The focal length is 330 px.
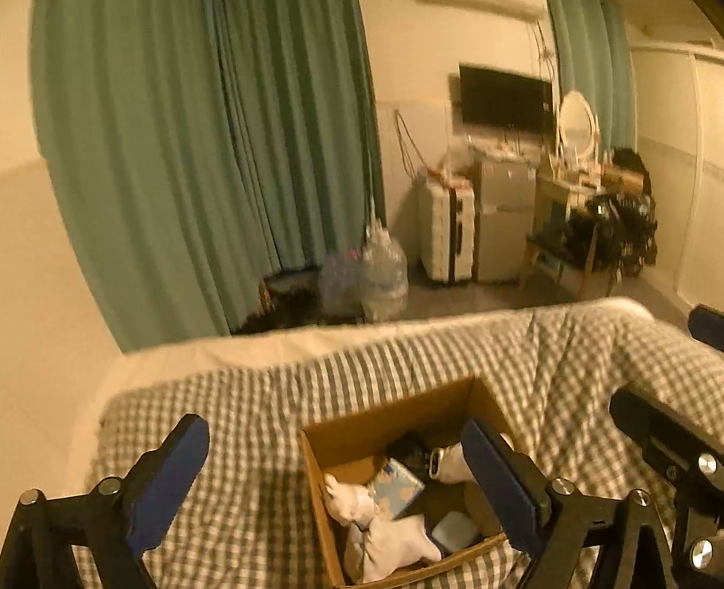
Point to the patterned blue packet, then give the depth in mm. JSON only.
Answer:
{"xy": [398, 487], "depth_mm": 325}

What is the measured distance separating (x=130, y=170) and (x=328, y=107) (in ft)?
4.916

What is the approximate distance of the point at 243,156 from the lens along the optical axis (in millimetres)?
1944

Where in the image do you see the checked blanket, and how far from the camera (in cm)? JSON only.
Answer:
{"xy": [242, 521], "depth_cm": 30.4}

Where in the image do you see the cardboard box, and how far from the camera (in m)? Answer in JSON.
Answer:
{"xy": [390, 421], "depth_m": 0.369}

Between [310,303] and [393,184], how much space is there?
3.265 ft

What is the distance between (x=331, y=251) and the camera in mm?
2409

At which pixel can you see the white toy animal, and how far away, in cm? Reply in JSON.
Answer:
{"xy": [348, 503], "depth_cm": 29.0}

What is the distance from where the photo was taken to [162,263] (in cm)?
103.2

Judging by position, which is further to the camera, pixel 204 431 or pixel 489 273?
pixel 489 273

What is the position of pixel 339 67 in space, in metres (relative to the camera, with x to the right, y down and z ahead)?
(-0.113, -1.522, 1.789)

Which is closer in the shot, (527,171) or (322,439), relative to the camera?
(322,439)

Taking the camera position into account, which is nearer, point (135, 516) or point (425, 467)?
point (135, 516)

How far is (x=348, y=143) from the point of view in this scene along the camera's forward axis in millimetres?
2070

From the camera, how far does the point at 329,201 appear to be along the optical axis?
2216mm

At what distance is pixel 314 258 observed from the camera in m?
2.414

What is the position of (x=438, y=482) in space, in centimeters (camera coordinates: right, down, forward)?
(10.1, 23.1, 34.9)

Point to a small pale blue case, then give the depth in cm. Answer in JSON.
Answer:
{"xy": [456, 529], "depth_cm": 29.0}

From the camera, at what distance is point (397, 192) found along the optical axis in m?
2.194

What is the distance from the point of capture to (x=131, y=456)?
0.336 m

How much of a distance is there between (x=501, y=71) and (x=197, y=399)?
245.2 centimetres

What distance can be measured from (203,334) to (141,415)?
966mm
